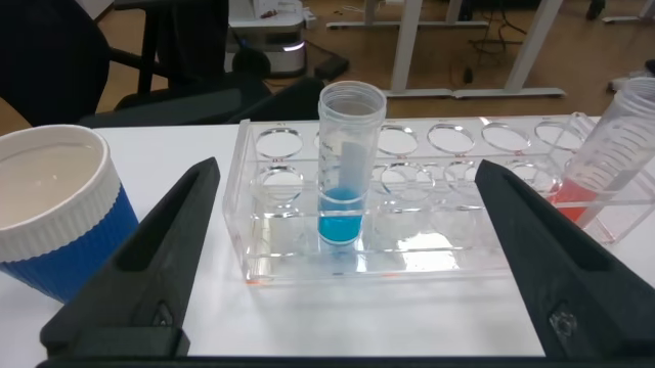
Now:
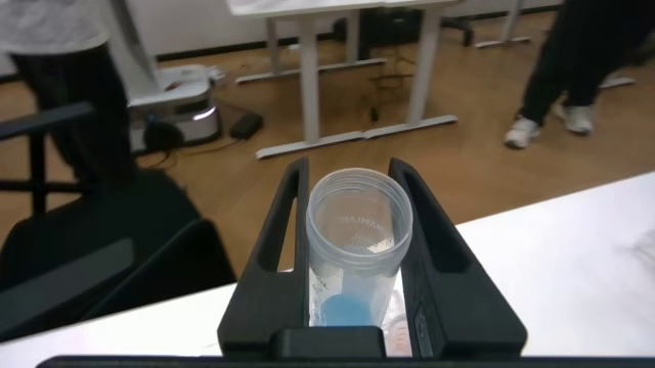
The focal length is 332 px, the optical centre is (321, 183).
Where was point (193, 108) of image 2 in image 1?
[284, 40]
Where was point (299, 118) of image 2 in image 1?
[388, 67]
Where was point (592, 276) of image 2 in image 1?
out of view
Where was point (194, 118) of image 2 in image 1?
[284, 49]
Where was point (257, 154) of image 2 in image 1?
hidden
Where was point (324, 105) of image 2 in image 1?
[415, 60]
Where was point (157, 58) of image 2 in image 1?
out of view
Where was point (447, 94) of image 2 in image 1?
[557, 67]
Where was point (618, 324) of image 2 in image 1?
out of view
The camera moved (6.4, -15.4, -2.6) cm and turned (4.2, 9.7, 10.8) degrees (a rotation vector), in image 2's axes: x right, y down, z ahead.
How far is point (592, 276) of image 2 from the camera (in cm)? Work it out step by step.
Match in image 1: out of view, so can't triangulate
Depth ≈ 37.0 cm
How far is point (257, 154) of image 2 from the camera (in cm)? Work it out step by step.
Match in image 1: hidden, so can't triangulate
Depth ≈ 169.7 cm
